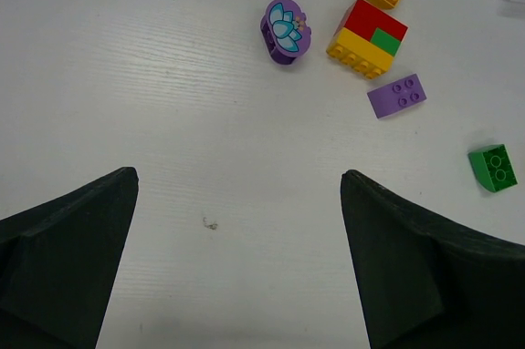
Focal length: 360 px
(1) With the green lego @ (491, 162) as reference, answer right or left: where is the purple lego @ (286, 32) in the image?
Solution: left
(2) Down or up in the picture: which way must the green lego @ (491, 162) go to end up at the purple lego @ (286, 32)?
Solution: up
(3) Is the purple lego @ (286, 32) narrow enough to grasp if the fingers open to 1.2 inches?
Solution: no
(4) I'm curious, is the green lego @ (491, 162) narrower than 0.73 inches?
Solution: no
